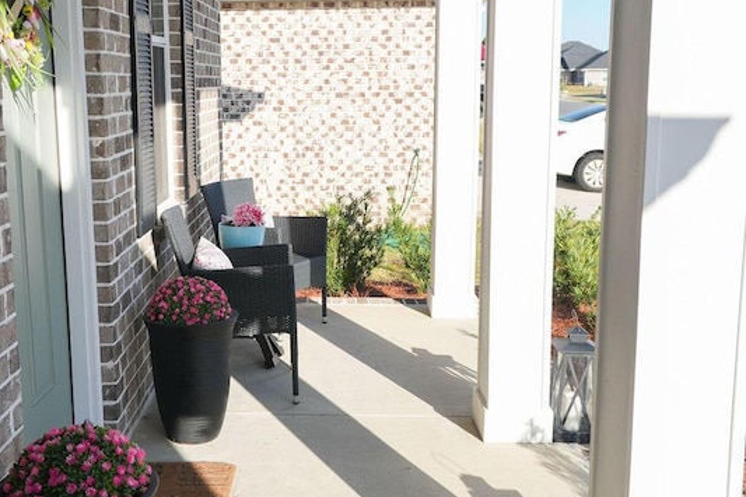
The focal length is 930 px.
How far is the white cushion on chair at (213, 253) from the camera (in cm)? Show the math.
Edges: (193, 266), (233, 266)
Physical span ≈ 20.4 cm
Span in pixels = 233 - 193 = 40 px
Distance from the camera = focal length * physical span / span in pixels = 930 * 20.4 / 40 = 474.3 cm
